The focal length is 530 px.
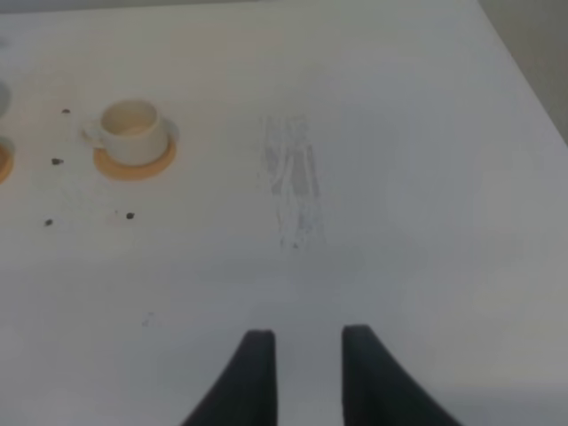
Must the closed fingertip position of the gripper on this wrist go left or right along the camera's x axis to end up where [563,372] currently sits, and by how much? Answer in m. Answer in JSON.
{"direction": "right", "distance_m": 0.044}

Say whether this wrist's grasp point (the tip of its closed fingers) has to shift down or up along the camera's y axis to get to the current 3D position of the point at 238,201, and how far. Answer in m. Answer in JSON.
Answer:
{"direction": "up", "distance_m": 0.044}

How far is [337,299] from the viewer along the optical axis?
39.2 cm

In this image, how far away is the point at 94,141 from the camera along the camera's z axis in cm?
47.3

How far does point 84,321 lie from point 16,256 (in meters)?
0.088

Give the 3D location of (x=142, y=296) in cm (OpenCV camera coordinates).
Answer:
(-10.3, 5.9, 39.6)

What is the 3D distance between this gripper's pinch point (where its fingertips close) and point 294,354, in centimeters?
25.3

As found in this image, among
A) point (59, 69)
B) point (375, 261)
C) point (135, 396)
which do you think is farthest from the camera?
point (59, 69)

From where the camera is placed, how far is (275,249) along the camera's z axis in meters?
0.422

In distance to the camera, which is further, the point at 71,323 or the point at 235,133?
the point at 235,133

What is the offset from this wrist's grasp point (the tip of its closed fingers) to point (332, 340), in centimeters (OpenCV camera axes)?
(3.0, 5.5, 25.1)

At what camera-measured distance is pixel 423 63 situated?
1.894ft

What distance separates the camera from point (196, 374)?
35.7 cm

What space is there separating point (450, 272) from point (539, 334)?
72mm

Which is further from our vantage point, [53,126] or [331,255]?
[53,126]

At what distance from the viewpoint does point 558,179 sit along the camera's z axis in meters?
0.465

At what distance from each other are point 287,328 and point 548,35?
0.445 metres

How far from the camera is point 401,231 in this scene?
0.432m

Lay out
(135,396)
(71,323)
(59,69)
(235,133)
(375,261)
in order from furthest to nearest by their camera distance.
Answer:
1. (59,69)
2. (235,133)
3. (375,261)
4. (71,323)
5. (135,396)

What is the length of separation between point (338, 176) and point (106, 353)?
0.378 m

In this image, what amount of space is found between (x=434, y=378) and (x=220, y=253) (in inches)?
7.09

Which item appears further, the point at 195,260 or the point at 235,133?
the point at 235,133

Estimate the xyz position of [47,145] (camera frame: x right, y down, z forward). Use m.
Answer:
(-0.219, -0.067, 0.504)

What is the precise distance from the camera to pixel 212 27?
63.2 cm

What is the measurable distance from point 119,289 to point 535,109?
0.419 metres

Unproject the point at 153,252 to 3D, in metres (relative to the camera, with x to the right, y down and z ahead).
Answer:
(-0.101, 0.028, 0.422)

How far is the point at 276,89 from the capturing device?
21.84 inches
